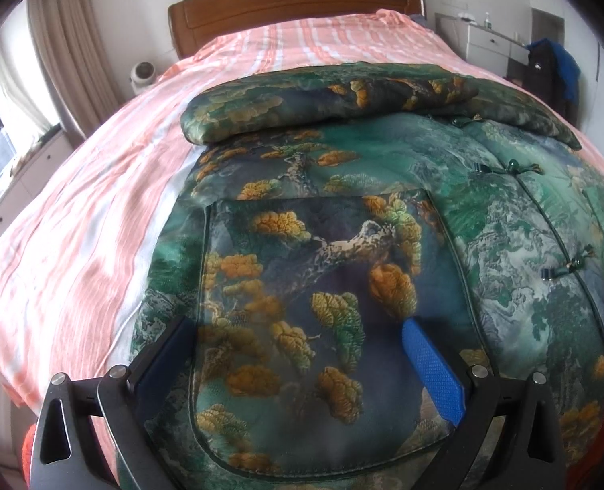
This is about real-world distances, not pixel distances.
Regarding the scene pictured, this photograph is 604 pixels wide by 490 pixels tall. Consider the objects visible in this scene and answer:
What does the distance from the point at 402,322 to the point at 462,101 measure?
27.4 centimetres

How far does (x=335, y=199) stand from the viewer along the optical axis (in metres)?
0.151

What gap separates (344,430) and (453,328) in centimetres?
7.0

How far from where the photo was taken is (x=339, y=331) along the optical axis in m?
0.105

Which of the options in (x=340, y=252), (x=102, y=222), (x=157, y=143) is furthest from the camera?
(x=157, y=143)

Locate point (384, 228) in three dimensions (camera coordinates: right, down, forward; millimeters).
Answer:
(47, -10, 136)

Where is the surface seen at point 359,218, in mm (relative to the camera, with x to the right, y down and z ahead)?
(34, -15, 141)

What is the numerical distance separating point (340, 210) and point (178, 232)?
0.105 metres

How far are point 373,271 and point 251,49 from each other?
1185 mm

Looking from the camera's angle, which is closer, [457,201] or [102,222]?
[457,201]

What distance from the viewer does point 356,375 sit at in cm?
9.4

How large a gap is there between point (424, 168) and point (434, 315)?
0.371 feet

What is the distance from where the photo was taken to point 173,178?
22.0 cm

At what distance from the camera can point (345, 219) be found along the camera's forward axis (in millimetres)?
141

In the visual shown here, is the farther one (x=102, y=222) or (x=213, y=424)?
(x=102, y=222)

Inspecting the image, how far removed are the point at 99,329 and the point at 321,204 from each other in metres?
0.186

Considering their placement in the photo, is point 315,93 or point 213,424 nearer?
point 213,424

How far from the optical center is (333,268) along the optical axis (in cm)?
12.3

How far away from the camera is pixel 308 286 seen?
0.118 m

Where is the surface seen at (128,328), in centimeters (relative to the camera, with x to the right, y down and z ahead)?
(-11.8, 5.7, 13.0)

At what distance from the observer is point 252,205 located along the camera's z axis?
0.150 m

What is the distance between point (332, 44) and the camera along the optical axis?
31.12 inches

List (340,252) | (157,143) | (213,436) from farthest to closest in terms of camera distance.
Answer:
(157,143) > (340,252) > (213,436)
